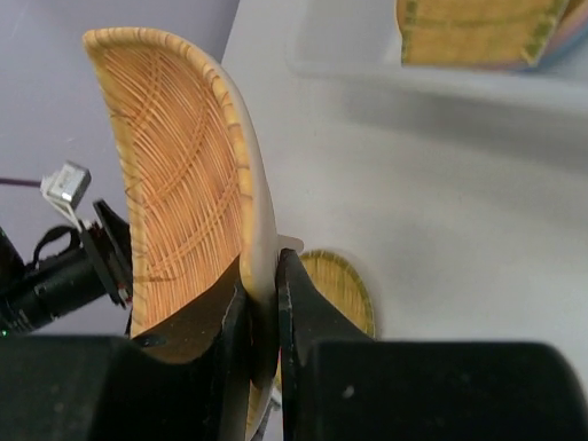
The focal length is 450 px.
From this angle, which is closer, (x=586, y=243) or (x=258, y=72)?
(x=586, y=243)

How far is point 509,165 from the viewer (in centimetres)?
40.8

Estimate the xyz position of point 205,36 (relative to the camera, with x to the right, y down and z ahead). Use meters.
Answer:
(-0.174, -0.363, 0.867)

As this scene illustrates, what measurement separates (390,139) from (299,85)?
0.683 feet

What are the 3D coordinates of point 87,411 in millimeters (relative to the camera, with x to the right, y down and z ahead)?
(-14, 13, 31)

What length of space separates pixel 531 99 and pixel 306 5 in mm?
286

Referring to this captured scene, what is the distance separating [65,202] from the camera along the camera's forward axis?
0.441 metres

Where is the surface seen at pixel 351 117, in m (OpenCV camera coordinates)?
(0.073, -0.132, 0.569)

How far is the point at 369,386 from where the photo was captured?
32 millimetres

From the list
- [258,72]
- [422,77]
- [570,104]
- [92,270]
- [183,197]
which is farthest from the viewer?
[258,72]

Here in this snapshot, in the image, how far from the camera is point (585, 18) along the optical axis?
0.343m

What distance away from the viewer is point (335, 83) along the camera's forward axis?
1.981ft

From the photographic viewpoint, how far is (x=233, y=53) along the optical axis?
83.0 centimetres

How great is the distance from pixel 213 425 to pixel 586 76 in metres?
0.430

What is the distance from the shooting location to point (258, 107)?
0.731m

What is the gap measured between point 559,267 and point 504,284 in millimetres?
47

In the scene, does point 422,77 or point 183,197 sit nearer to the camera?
point 183,197

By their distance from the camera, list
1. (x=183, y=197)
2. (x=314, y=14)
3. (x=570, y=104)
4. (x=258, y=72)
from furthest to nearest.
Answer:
1. (x=258, y=72)
2. (x=314, y=14)
3. (x=570, y=104)
4. (x=183, y=197)

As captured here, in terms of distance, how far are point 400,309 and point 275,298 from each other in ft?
1.215

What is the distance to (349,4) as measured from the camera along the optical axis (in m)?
0.500

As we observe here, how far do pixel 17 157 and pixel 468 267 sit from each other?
0.699 meters

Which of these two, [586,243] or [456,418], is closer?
[456,418]

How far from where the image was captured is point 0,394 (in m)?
0.031
